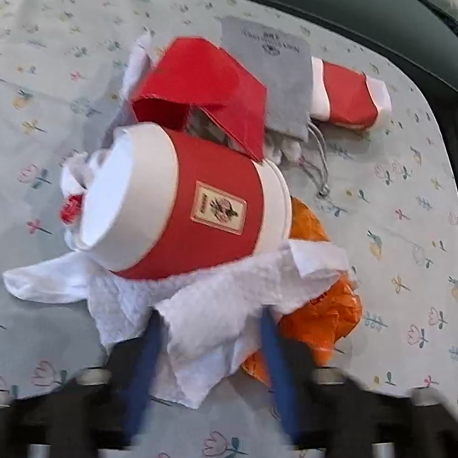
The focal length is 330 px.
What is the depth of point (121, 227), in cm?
10.6
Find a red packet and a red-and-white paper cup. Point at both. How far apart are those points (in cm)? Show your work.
Red packet: at (194, 73), depth: about 16.1 cm
Red-and-white paper cup: at (173, 202), depth: about 11.3 cm
Difference in the image plane: about 7.2 cm
Depth difference = 16.1 - 11.3 = 4.8 cm
Distance = sqrt(difference in the image plane^2 + depth difference^2) = sqrt(7.2^2 + 4.8^2) = 8.7 cm
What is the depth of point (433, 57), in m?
0.645
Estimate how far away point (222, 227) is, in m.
0.129
